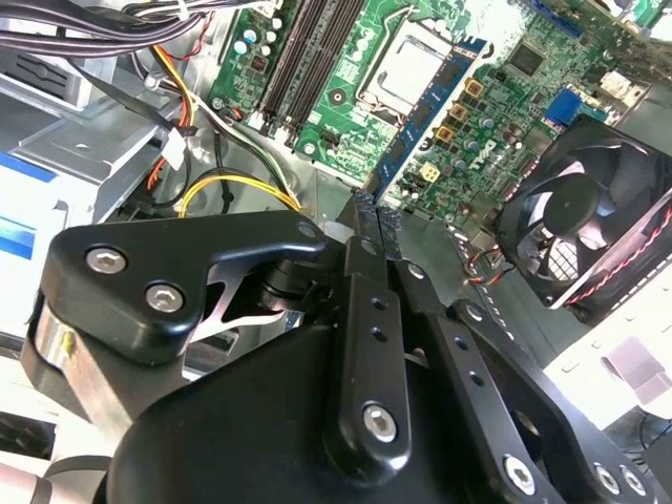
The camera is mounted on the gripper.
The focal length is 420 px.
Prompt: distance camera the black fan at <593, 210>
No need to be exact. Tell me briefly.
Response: About 224 mm.

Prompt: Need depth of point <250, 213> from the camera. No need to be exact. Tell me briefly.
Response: Approximately 110 mm.

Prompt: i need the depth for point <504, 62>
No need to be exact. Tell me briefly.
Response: About 285 mm.

